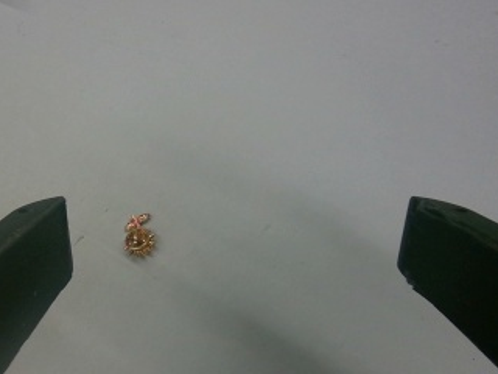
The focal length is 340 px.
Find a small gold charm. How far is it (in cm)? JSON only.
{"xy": [139, 240], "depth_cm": 15.9}
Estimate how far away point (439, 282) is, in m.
0.079
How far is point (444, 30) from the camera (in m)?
0.220
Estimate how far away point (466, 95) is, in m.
0.194
